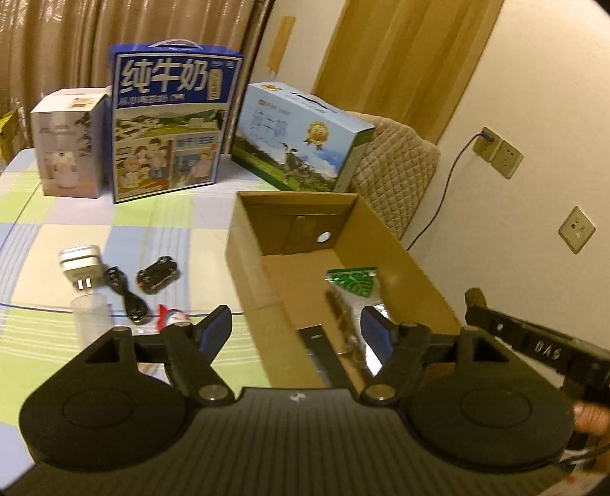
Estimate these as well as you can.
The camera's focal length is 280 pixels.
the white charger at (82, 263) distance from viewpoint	11.3in
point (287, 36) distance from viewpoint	31.1in
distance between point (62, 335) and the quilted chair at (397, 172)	35.1in
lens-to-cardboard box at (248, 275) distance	13.4in
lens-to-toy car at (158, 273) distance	14.2in
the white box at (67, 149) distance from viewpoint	13.7in
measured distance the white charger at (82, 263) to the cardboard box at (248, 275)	8.7in
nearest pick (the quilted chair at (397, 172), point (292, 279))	point (292, 279)
